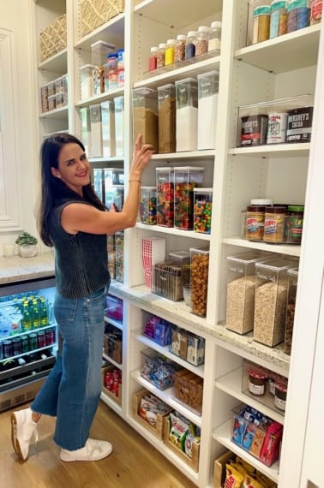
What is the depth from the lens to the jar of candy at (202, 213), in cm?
150.5
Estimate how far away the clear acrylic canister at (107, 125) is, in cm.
195.5
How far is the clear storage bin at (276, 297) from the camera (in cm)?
129.1
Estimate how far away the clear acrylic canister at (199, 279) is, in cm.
154.5
